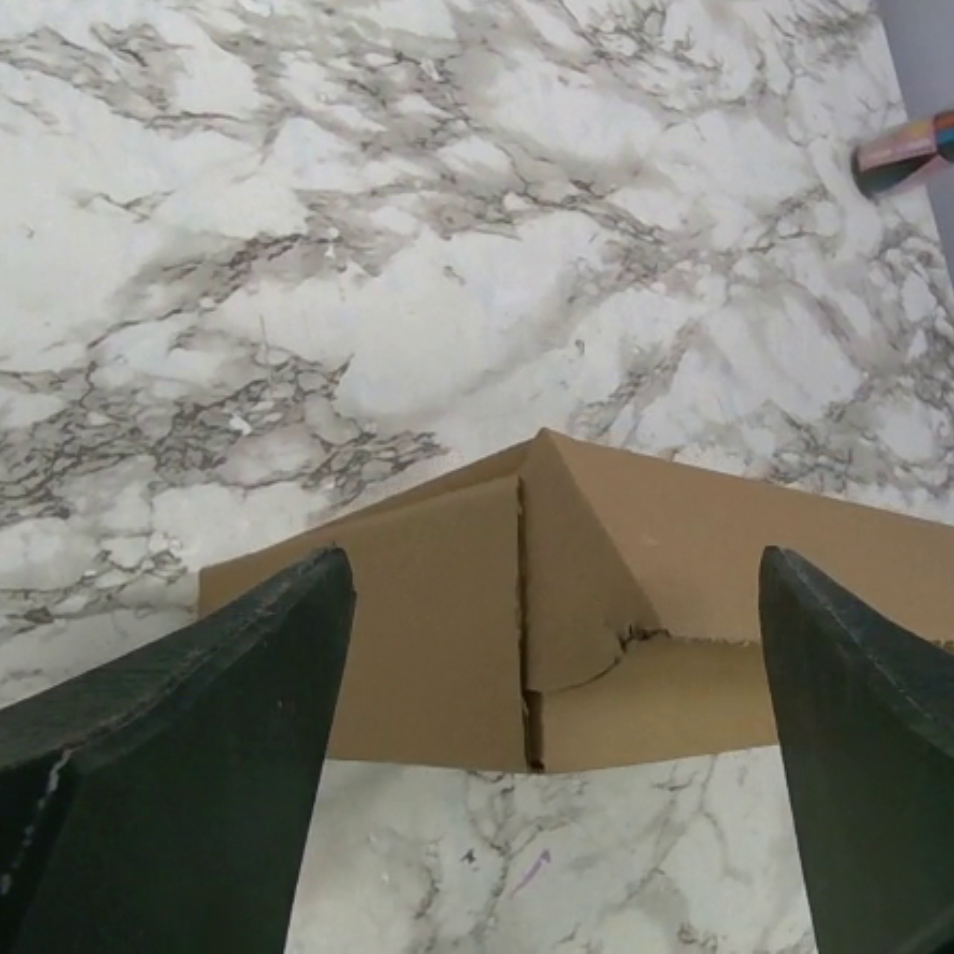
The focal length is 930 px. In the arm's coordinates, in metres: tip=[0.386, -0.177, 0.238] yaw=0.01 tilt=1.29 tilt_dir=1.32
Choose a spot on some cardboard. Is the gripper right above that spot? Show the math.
Cardboard: at (553, 647)
Where the gripper would land: (121, 667)
Offset right in the image ≈ 0.027 m
Offset up in the image ≈ -0.008 m (measured in the arm's xy plane; from this camera angle, the point appears above the landing spot)
Image right, in the arm's axes = (cos(yaw), sin(yaw)) = (cos(0.01), sin(0.01)) = (1.000, 0.010)
Image up, in the arm's axes = (-sin(yaw), cos(yaw)) = (-0.010, 1.000)
Move = offset right × image right + offset up × image up = 0.027 × (1.000, 0.010) + (-0.008) × (-0.010, 1.000) = (0.027, -0.008) m
Goal = tip + move = (0.386, -0.177) + (0.027, -0.008) = (0.413, -0.185) m
Length of the move = √(0.027² + (-0.008)²) = 0.028 m
Lined up (within 0.02 m)? 0.028 ≥ 0.02, so no
